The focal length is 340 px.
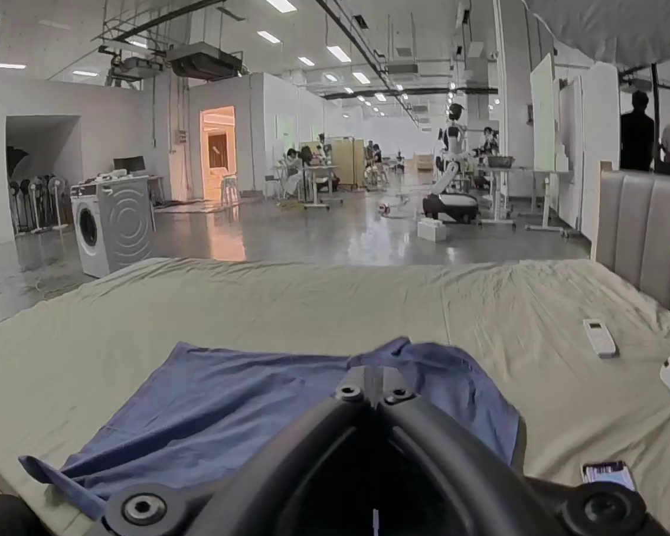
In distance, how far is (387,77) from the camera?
6.974m

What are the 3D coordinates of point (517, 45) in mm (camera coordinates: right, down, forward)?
(3209, -3929, 4443)

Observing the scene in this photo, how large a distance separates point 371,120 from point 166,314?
23.872 ft

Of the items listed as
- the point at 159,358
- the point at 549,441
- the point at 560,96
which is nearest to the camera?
the point at 549,441

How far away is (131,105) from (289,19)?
425.5cm

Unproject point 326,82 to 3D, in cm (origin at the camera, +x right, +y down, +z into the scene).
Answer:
(-30.7, -447.2, 732.7)

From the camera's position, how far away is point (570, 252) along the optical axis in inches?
100.05

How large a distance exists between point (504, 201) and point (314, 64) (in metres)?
5.747

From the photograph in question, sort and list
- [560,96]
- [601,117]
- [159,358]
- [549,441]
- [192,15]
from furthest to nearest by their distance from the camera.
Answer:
[192,15]
[560,96]
[601,117]
[159,358]
[549,441]

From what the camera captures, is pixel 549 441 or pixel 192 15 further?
pixel 192 15

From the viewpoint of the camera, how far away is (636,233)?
27.65 inches

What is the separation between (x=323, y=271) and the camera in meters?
1.189

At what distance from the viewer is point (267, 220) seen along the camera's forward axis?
16.599 feet

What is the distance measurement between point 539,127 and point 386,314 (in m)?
4.102

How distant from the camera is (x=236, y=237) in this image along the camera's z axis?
416.4cm

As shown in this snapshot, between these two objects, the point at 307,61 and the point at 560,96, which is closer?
the point at 560,96

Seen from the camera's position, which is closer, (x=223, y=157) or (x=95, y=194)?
(x=95, y=194)

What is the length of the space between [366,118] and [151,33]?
18.067 feet

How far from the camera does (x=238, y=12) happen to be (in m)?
6.098

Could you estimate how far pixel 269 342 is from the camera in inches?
29.23

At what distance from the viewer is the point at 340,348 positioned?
701 mm

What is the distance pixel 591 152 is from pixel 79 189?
4733 millimetres

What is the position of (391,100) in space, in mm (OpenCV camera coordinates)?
(1235, -3804, 6877)
